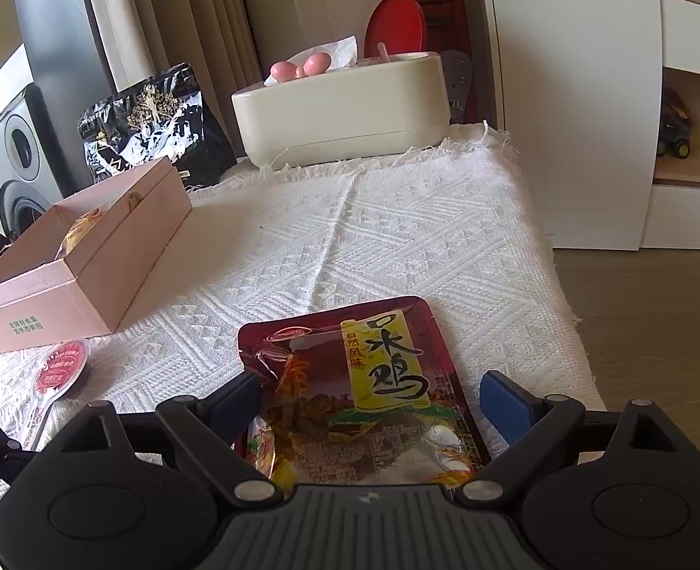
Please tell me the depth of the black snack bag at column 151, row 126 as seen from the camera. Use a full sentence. The range from the camera to the black snack bag at column 151, row 126 is 43.3 cm.
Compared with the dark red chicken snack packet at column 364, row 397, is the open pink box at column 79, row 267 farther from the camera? yep
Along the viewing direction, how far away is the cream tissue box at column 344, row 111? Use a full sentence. Seen from the camera, the cream tissue box at column 344, row 111 lies at a depth of 36.9 cm.
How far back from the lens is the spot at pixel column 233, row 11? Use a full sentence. In camera coordinates, the spot at pixel column 233, row 11 has a depth of 61.8 cm.
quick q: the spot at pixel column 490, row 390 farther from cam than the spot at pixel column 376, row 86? nope
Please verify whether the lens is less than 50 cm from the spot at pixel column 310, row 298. yep
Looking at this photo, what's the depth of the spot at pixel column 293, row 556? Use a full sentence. In camera coordinates, the spot at pixel column 293, row 556 has a depth of 4.3 cm.
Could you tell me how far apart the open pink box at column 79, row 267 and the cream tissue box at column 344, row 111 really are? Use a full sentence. As the crow flies, the open pink box at column 79, row 267 to the cream tissue box at column 344, row 111 is 28.6 cm.
